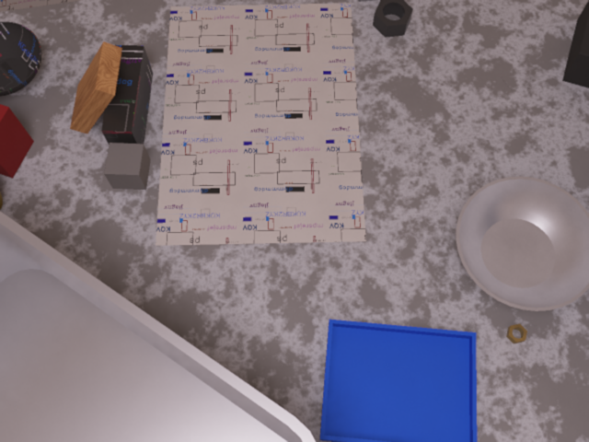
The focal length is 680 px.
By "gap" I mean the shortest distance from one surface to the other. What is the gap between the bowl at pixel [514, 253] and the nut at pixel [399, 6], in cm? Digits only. 21.4
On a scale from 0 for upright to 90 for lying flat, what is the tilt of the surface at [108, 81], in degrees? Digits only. 58
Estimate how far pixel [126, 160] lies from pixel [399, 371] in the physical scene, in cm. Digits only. 33.4
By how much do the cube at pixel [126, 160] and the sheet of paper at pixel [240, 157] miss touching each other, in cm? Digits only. 1.1
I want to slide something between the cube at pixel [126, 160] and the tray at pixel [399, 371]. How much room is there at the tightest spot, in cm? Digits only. 23.2
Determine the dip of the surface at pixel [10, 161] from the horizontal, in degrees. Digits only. 90
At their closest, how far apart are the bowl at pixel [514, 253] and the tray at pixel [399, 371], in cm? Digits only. 3.6
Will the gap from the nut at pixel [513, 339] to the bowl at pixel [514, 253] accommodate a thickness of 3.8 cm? no
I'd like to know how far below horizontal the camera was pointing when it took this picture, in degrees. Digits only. 67
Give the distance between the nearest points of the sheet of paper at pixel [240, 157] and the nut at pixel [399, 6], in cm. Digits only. 2.3
